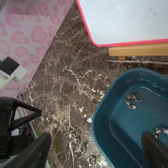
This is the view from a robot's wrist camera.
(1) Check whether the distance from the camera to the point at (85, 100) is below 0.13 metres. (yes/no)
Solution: No.
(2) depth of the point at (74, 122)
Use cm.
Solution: 30.8
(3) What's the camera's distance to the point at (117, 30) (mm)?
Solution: 205
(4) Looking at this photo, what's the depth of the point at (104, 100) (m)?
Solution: 0.195
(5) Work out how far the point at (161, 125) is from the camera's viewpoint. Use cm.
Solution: 17.0
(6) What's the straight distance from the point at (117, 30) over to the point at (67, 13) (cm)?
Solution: 47.8
